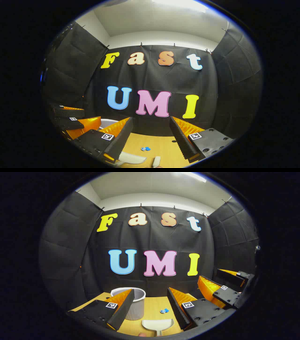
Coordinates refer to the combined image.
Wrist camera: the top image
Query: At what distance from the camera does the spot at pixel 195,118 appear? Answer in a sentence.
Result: Seen from the camera, the spot at pixel 195,118 lies at a depth of 66.5cm.
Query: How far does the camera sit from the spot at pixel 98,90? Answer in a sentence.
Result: Measured from the camera, the spot at pixel 98,90 is 87.7cm away.
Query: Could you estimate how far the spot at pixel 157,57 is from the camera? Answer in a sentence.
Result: The estimated depth of the spot at pixel 157,57 from the camera is 94.2cm.
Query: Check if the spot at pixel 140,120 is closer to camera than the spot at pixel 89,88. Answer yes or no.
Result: yes
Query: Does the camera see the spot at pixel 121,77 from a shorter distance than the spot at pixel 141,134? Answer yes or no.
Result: no
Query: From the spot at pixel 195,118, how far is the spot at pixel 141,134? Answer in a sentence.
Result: The spot at pixel 195,118 and the spot at pixel 141,134 sit about 65.6cm from each other.
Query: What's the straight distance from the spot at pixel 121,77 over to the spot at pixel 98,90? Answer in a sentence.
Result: A string stretched from the spot at pixel 121,77 to the spot at pixel 98,90 would measure 42.1cm.
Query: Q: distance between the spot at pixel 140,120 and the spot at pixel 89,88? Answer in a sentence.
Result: The estimated distance from the spot at pixel 89,88 to the spot at pixel 140,120 is 89.2cm.
